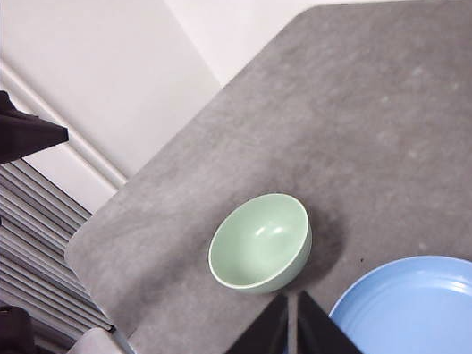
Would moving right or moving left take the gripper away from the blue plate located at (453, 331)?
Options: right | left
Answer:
left
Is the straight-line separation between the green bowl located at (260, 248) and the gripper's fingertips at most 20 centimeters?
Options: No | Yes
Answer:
No
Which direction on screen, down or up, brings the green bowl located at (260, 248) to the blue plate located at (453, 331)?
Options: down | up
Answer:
down
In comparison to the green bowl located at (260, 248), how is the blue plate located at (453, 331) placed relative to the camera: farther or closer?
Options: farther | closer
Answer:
closer
